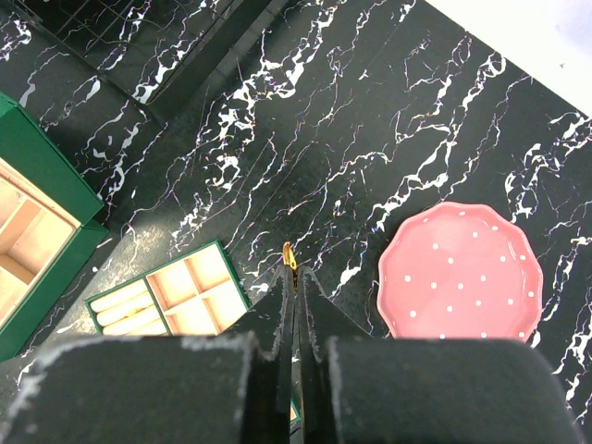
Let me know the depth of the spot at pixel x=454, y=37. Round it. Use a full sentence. The depth of the spot at pixel x=454, y=37 is 46 centimeters.
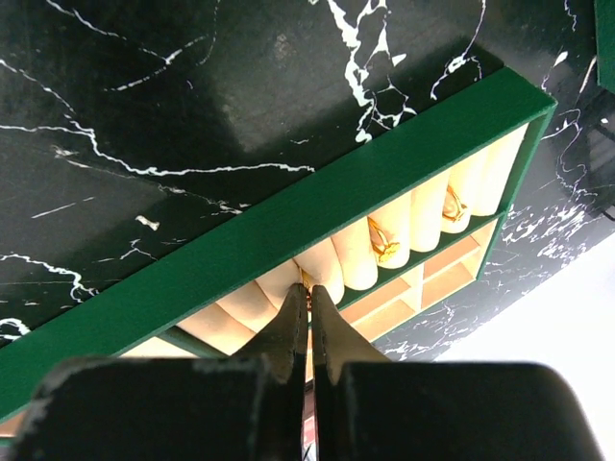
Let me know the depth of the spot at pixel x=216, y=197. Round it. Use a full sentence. The depth of the spot at pixel x=216, y=197 is 12 centimeters.
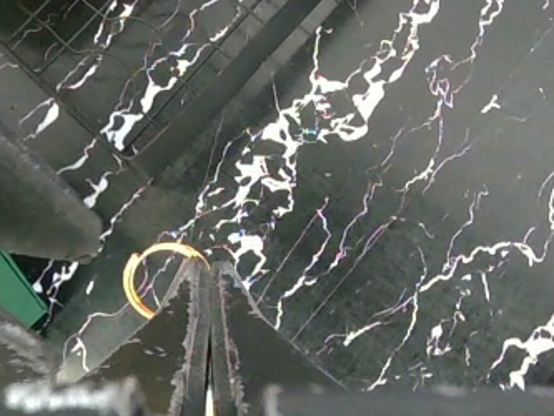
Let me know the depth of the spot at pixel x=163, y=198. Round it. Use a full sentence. The depth of the spot at pixel x=163, y=198 is 47 centimeters.
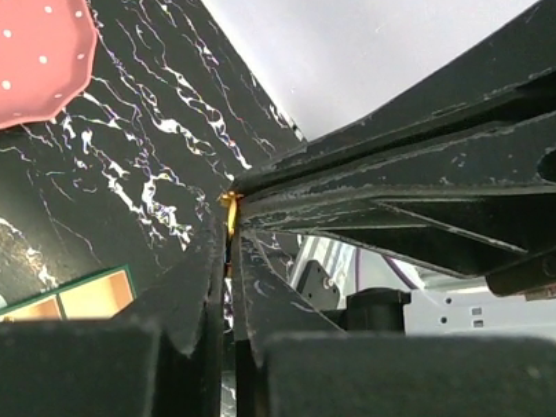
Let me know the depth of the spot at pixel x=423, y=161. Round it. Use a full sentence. The depth of the spot at pixel x=423, y=161 is 13 centimeters.
